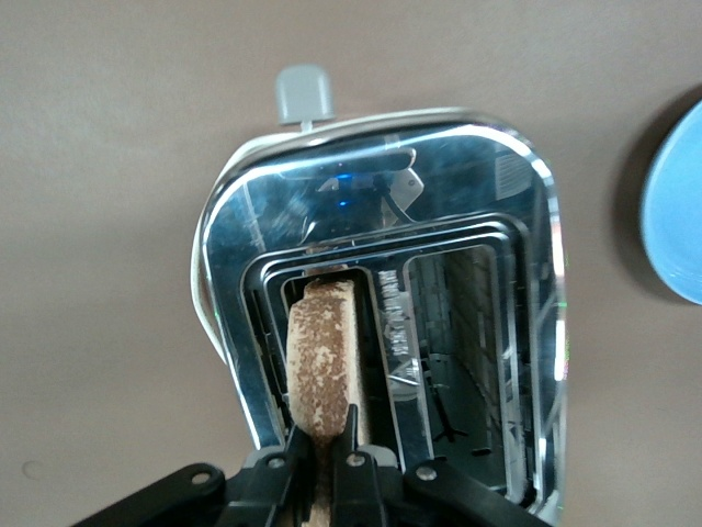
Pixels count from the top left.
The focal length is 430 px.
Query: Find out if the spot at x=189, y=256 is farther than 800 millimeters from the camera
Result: no
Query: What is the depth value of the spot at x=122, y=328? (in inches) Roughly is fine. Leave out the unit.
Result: 15
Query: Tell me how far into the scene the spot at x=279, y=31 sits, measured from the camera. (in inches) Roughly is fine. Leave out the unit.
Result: 12
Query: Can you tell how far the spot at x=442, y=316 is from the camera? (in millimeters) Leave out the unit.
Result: 233
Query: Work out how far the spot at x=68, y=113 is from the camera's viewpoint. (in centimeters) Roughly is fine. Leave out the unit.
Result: 32
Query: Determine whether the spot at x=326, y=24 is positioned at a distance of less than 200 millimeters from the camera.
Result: no
